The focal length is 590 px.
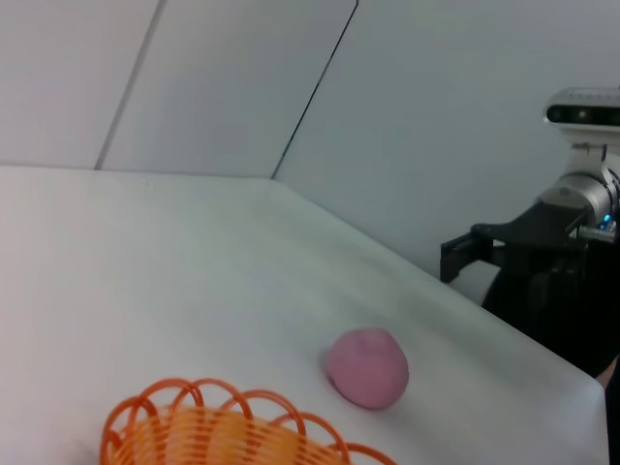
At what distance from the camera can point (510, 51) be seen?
808 mm

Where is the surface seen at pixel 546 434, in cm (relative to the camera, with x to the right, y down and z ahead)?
(22.6, 18.5, 55.4)

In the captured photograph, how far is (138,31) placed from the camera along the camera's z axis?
56.9 centimetres

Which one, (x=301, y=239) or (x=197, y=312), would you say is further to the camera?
(x=301, y=239)

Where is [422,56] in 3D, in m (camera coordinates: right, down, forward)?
(0.172, -0.257, 0.854)

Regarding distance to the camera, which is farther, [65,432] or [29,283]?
[29,283]

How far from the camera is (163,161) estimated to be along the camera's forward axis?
0.71 meters

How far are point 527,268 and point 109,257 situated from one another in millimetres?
316

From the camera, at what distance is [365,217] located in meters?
0.92

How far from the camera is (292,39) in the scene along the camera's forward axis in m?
0.79

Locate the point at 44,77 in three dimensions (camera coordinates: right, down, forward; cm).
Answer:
(-22.3, -13.7, 51.3)

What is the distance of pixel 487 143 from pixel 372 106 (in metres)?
0.18

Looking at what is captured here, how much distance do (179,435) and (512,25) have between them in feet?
2.39

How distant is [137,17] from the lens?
1.832 ft

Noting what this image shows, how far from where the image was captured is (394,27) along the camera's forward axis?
864mm

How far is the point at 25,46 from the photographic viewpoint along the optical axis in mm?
483

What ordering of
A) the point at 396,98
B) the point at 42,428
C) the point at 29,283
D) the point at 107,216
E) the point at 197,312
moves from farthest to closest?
the point at 396,98 → the point at 107,216 → the point at 197,312 → the point at 29,283 → the point at 42,428

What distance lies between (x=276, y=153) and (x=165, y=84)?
0.31 meters

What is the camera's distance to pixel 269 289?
555mm

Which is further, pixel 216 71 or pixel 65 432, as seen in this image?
pixel 216 71

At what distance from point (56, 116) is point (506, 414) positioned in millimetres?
498

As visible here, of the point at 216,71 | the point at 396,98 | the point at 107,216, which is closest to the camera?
the point at 107,216

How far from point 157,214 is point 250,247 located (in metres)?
0.10
